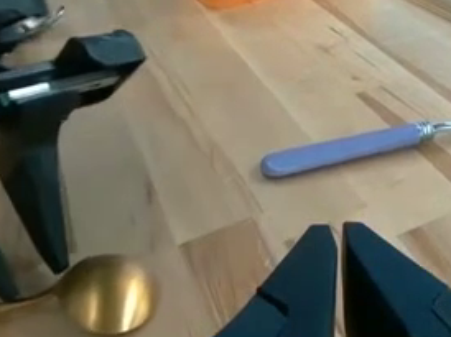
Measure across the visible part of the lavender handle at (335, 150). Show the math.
True size ~ 8.8 cm
Opposite edges: (262, 168), (421, 131)
Size in the image = sqrt((421 - 262)**2 + (168 - 131)**2) = 163 px
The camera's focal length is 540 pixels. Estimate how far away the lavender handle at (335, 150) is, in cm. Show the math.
Depth = focal length * true size / size in the image = 540 * 8.8 / 163 = 29.2 cm
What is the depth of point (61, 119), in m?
0.239
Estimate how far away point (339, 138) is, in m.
0.306
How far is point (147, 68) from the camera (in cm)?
39.3
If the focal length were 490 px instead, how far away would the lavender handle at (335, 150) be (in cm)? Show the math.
Depth = focal length * true size / size in the image = 490 * 8.8 / 163 = 26.5 cm
